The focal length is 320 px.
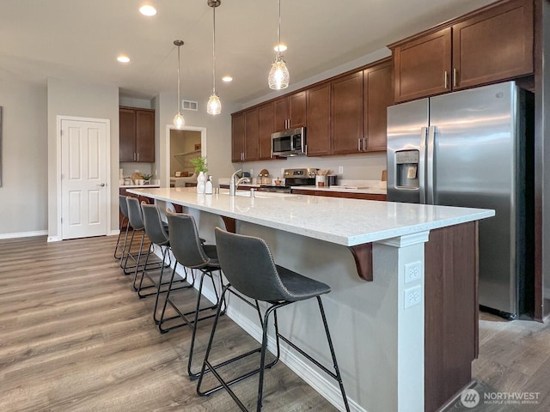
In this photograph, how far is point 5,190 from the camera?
5598mm

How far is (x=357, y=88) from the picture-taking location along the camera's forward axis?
406 centimetres

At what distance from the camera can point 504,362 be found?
187 cm

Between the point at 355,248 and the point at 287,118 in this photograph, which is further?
the point at 287,118

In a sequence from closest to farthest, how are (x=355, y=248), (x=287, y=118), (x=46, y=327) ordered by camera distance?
(x=355, y=248)
(x=46, y=327)
(x=287, y=118)

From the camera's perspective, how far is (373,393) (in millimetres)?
1337

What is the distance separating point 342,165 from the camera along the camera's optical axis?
476 centimetres

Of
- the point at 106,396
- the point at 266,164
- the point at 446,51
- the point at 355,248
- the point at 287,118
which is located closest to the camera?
the point at 355,248

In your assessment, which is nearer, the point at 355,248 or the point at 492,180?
the point at 355,248

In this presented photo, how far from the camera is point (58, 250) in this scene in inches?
184

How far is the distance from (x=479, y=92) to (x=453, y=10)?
1.13 metres

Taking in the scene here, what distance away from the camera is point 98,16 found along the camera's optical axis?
125 inches

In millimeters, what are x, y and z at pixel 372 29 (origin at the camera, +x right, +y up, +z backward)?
(1049, 1899, -3473)

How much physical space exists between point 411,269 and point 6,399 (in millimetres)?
1983

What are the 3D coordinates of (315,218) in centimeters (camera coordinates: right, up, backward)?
(17, -5, -137)

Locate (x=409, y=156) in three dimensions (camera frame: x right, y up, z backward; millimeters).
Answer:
(1229, 452, -2951)

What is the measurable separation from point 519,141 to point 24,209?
23.4 feet

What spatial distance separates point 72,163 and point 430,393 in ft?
19.6

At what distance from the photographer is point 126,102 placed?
20.9 ft

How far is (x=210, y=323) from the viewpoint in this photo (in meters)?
2.38

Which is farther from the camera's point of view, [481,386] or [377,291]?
[481,386]

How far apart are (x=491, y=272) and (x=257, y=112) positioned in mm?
4638

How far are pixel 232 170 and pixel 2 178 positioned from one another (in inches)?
159
